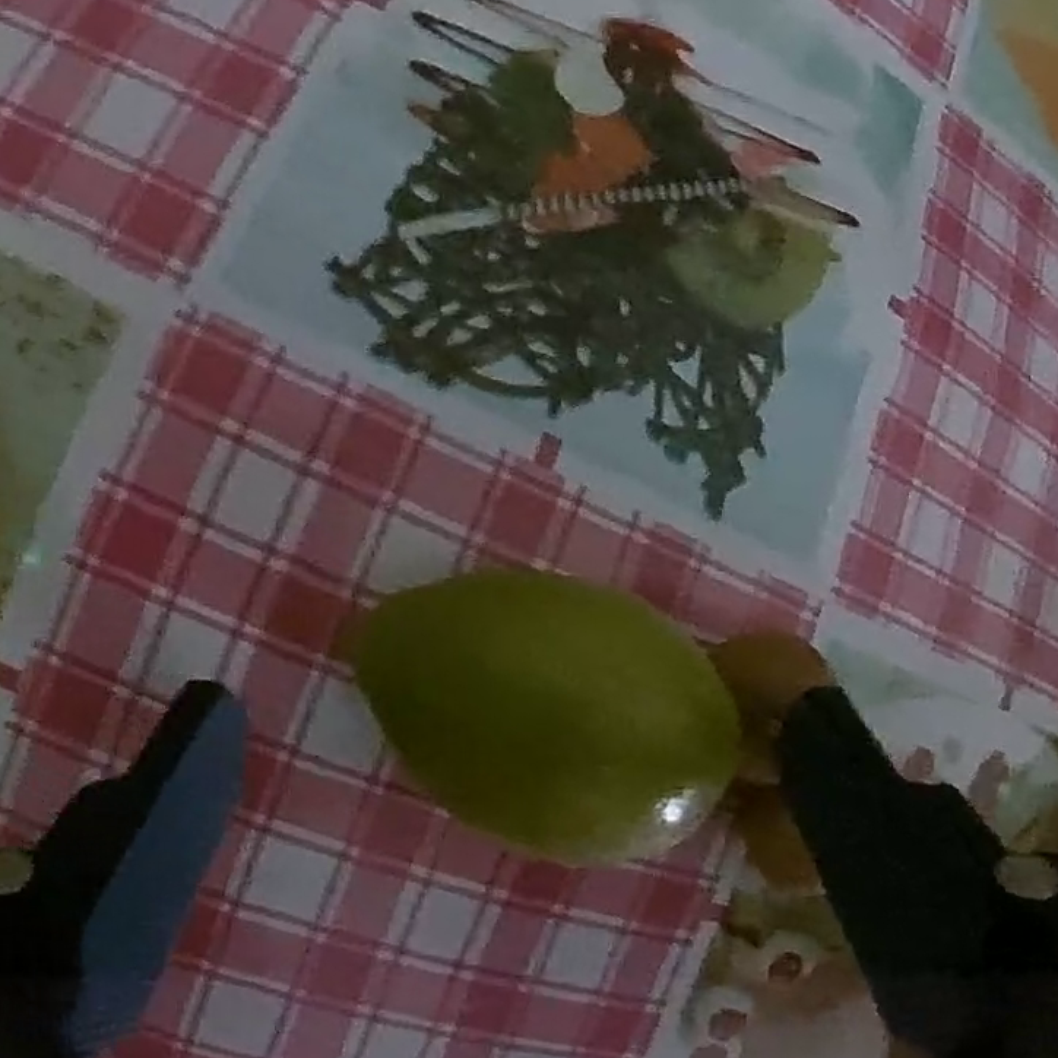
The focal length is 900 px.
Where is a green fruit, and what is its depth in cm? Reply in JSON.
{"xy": [544, 705], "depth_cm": 10.6}
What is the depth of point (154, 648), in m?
0.12
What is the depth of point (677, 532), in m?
0.15
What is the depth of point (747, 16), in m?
0.16
